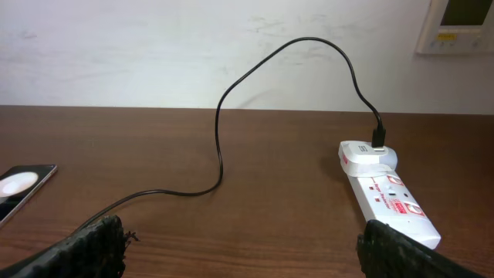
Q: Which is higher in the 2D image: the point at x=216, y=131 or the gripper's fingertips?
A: the point at x=216, y=131
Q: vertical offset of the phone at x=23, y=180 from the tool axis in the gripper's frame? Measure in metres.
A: down by 0.145
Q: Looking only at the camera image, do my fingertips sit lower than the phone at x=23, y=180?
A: yes
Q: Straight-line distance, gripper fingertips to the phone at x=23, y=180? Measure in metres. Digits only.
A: 0.443
